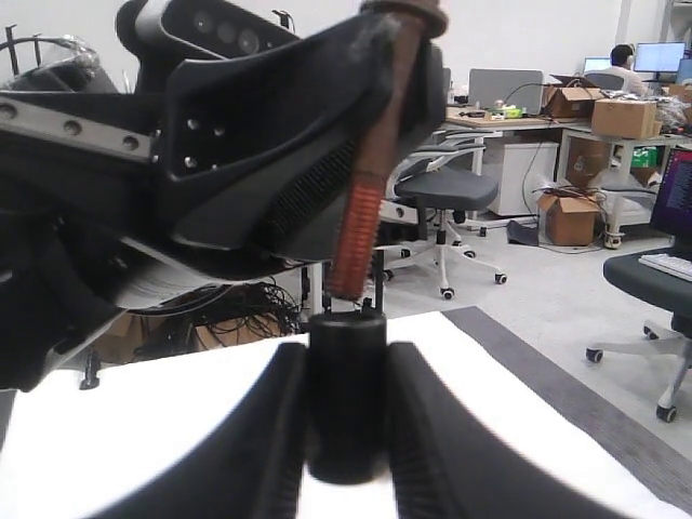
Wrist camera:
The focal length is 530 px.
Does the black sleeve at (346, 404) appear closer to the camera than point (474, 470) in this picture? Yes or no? no
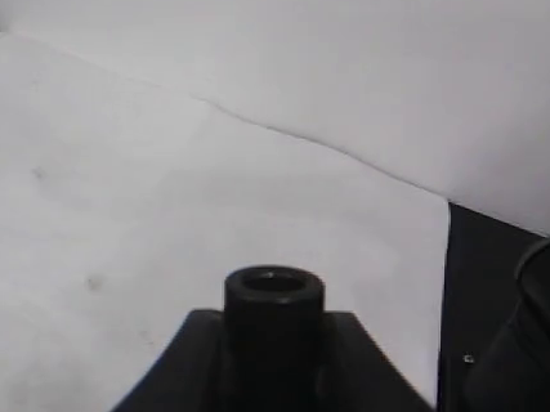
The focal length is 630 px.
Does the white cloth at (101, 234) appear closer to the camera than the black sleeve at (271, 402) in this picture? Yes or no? no
